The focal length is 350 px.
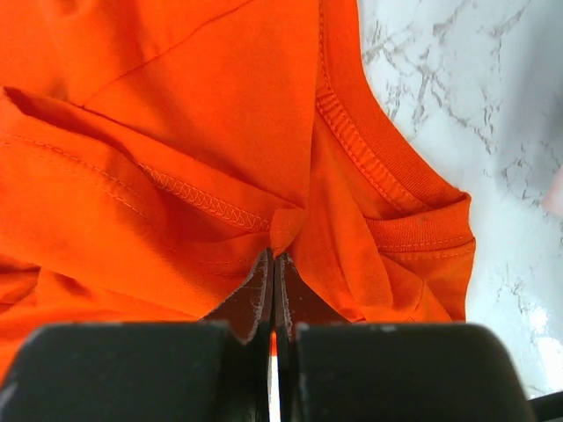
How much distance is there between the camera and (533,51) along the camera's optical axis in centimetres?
16.0

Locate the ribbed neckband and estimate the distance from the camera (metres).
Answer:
(369,149), 0.169 metres

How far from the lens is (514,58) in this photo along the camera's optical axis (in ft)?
0.53

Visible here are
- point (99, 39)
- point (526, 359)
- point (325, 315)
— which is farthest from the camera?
point (526, 359)

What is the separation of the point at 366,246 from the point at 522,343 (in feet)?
0.38

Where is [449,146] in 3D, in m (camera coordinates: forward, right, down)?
(0.171, 0.085, -0.033)

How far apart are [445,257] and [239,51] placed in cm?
14.1

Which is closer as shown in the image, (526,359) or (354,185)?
(354,185)

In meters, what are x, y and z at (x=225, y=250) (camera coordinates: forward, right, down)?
(0.171, -0.027, 0.019)

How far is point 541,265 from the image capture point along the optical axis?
0.18 metres

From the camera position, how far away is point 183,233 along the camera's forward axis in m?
0.17

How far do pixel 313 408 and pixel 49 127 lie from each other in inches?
7.11

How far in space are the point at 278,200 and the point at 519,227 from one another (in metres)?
0.13

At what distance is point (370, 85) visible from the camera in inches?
6.59

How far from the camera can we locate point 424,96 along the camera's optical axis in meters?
0.17

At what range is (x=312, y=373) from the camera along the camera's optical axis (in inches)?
1.22

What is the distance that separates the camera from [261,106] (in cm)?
16.2

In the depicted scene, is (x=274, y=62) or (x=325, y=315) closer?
(x=325, y=315)
